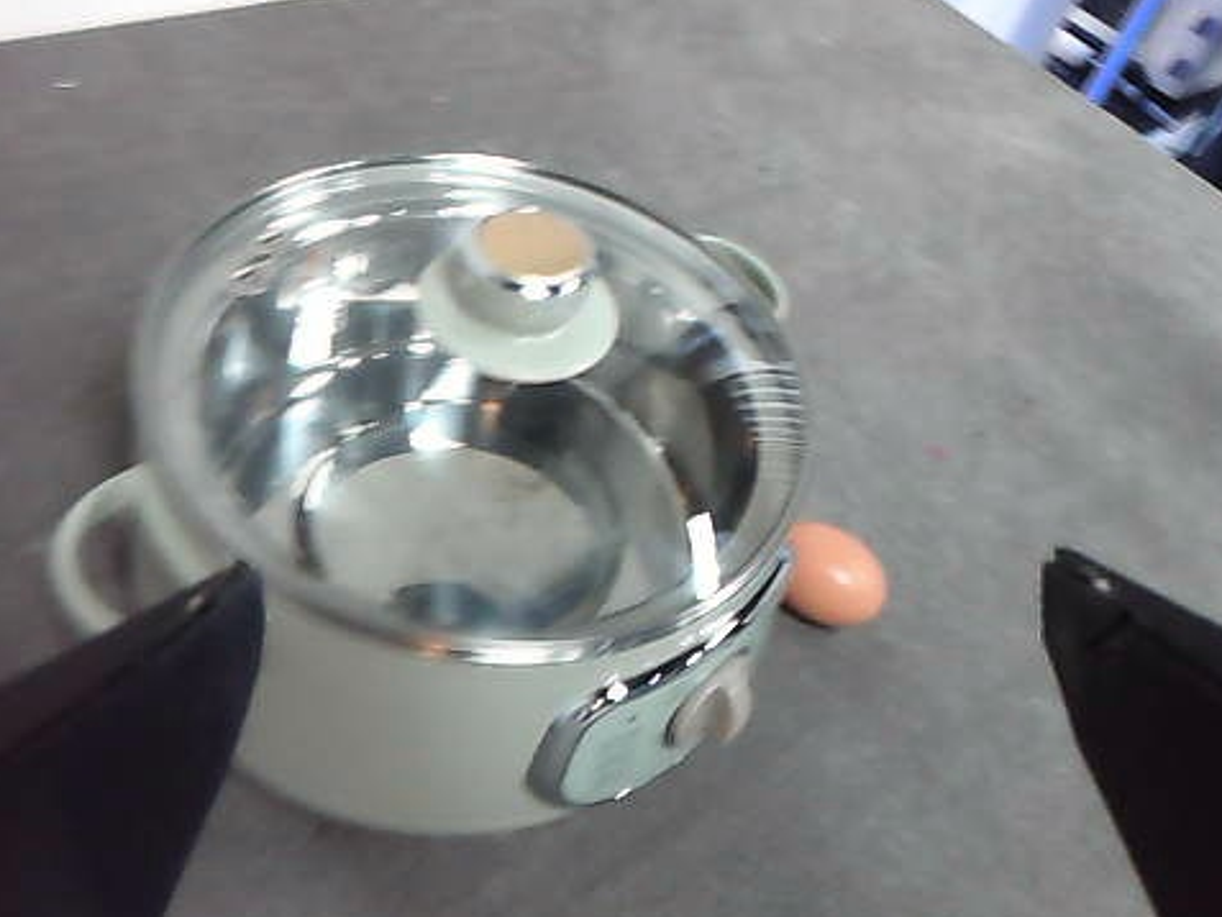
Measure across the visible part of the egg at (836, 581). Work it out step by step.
Actual size ≈ 4.4 cm
Edges: (833, 626), (841, 529)
Size in the image = sqrt((841 - 833)^2 + (626 - 529)^2) = 97 px
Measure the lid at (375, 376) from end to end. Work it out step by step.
Actual size ≈ 23.2 cm
Edges: (147, 310), (789, 498)
Size in the image = sqrt((789 - 147)^2 + (498 - 310)^2) = 669 px
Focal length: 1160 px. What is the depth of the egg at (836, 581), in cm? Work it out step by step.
Distance = focal length * actual size / size in the image = 1160 * 4.4 / 97 = 52.6 cm
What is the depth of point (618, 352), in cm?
51.0
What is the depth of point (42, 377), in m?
0.540
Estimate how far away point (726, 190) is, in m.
0.781
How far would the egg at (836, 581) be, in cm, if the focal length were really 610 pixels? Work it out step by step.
Distance = focal length * actual size / size in the image = 610 * 4.4 / 97 = 27.7 cm
